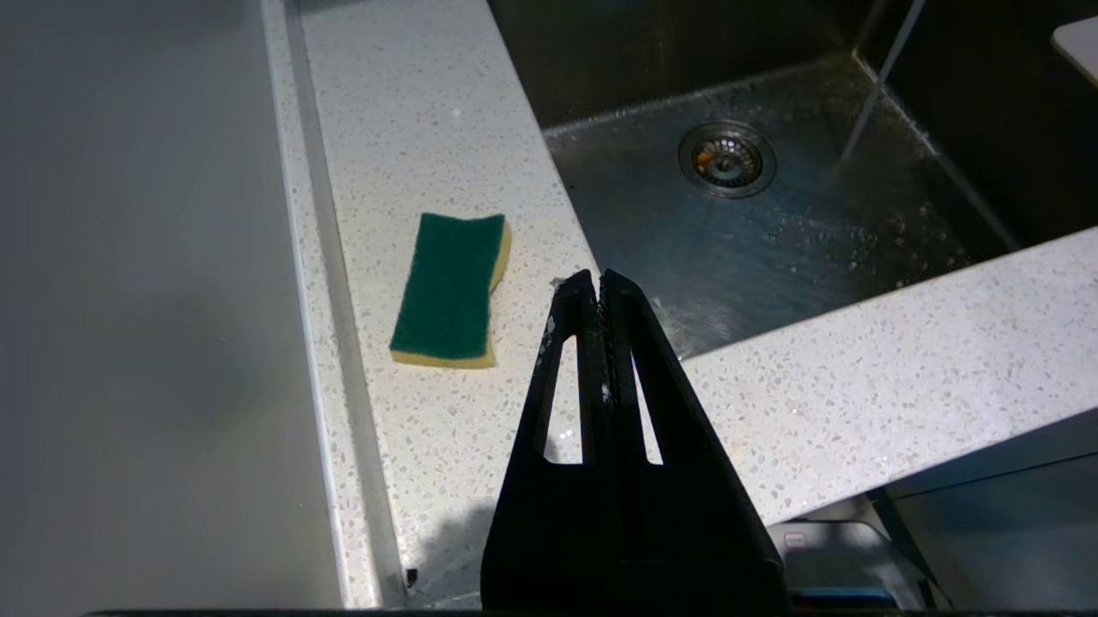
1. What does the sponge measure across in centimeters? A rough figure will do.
6 cm
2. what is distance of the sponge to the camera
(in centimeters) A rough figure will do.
37 cm
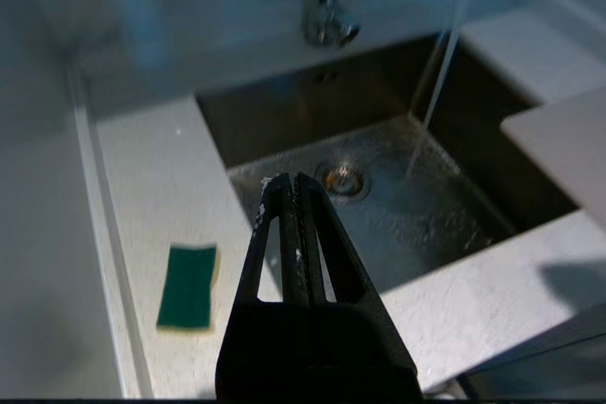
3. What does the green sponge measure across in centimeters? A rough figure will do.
6 cm
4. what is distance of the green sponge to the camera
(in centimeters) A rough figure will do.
43 cm
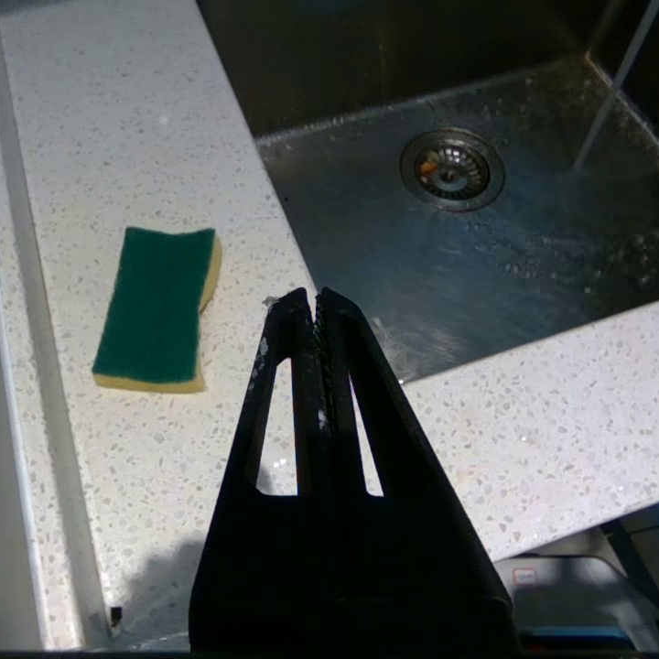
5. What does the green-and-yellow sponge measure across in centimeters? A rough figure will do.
6 cm
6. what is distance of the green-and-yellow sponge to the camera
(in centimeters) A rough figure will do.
37 cm
